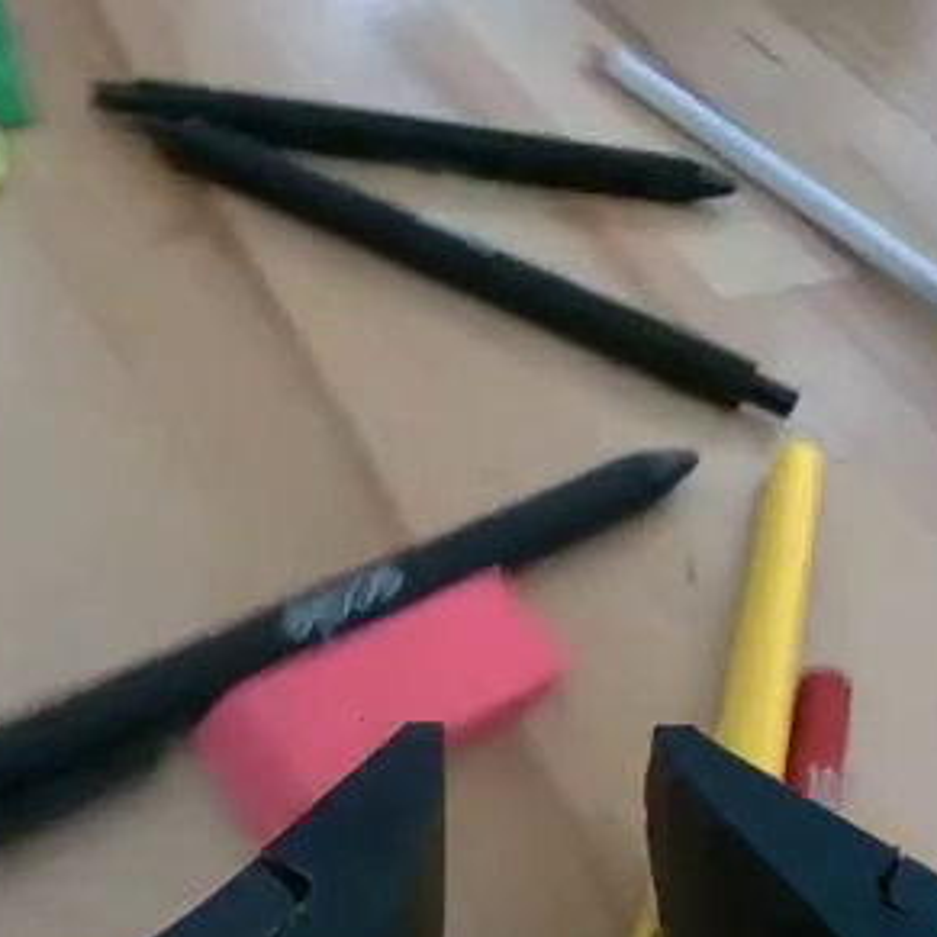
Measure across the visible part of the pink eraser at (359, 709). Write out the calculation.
Real size ≈ 5.1 cm
Edge pixels: (215, 780), (542, 621)
Size in the image = √((542 - 215)² + (780 - 621)²) = 364 px
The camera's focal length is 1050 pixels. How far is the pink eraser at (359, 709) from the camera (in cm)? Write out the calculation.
Distance from the camera = focal length × real size / size in the image = 1050 × 5.1 / 364 = 14.7 cm
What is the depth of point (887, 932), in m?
0.065
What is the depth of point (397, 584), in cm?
15.1
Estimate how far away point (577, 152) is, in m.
0.238
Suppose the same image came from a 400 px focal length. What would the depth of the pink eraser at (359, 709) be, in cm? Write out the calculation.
Distance from the camera = focal length × real size / size in the image = 400 × 5.1 / 364 = 5.6 cm
